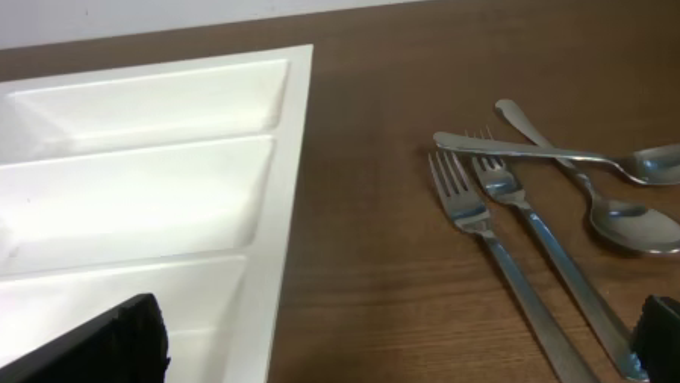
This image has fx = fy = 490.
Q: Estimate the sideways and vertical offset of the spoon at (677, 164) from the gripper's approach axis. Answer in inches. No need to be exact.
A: The alignment correction needed for the spoon at (677, 164) in the gripper frame is 7 in to the right and 3 in down.
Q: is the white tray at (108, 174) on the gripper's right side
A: no
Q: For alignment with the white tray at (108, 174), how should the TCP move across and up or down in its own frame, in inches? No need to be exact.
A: The in-plane displacement from the gripper axis to the white tray at (108, 174) amounts to 8 in to the left and 4 in down.
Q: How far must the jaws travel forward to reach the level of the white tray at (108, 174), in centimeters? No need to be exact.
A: Depth-wise, along the approach, the white tray at (108, 174) lies in front of the fingers by 22 cm.
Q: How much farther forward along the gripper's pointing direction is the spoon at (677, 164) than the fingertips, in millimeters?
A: Along the tool axis, the spoon at (677, 164) sits beyond the tool tip by 217 mm.
